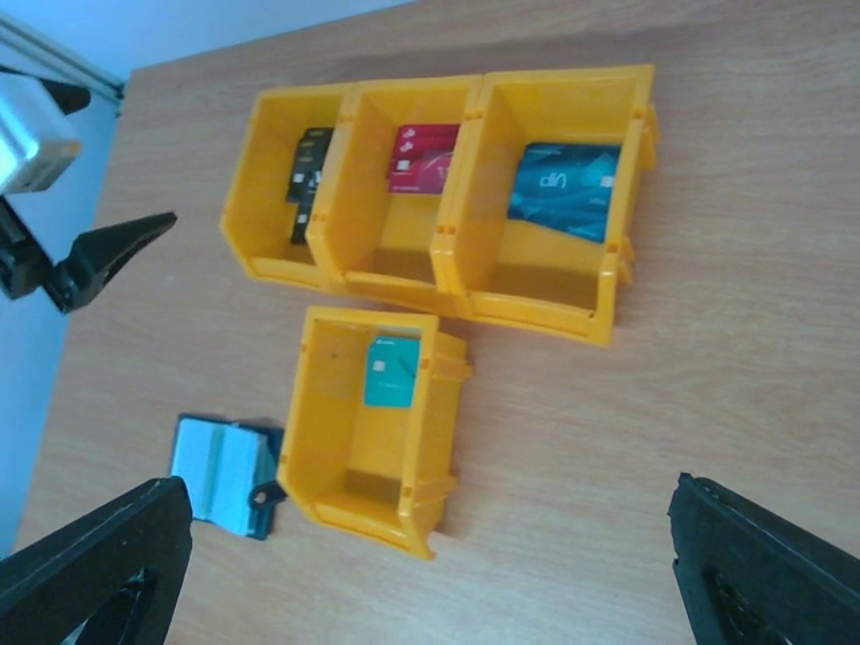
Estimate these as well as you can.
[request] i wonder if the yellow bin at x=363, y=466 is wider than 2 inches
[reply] yes
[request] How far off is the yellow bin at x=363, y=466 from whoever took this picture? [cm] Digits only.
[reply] 46.4
